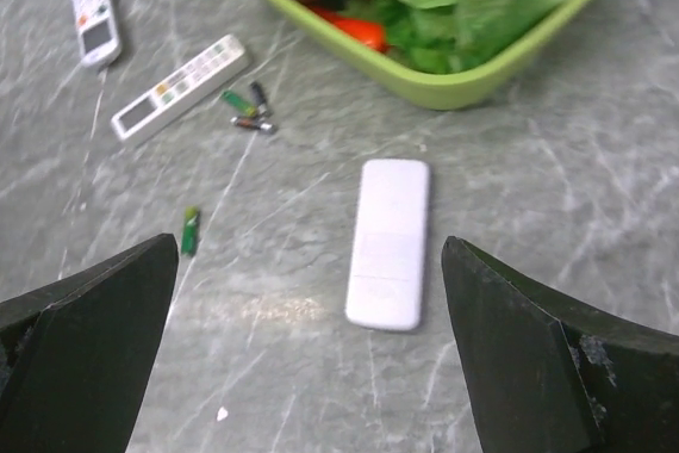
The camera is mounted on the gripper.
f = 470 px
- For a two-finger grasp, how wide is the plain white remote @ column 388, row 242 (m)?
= 0.056
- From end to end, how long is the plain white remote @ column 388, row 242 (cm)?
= 13.5
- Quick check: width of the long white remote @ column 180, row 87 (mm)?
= 40
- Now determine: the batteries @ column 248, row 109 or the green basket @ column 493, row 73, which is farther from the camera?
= batteries
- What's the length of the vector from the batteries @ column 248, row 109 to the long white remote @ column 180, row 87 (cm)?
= 7.6
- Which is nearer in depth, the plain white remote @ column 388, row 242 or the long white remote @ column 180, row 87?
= plain white remote
